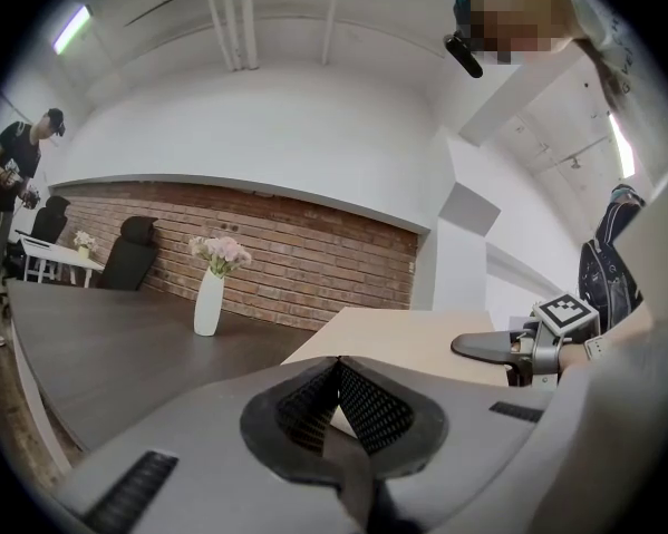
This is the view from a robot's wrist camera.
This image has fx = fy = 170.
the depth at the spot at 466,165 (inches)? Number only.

30.3

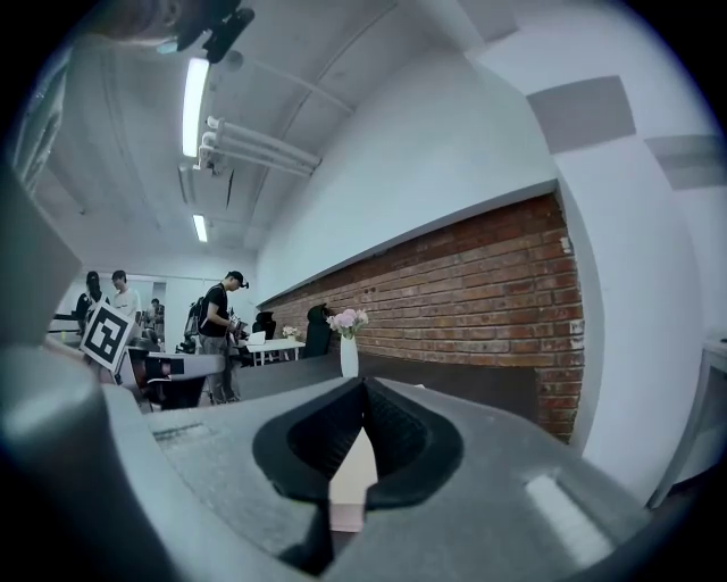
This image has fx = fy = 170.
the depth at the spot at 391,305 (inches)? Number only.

42.7

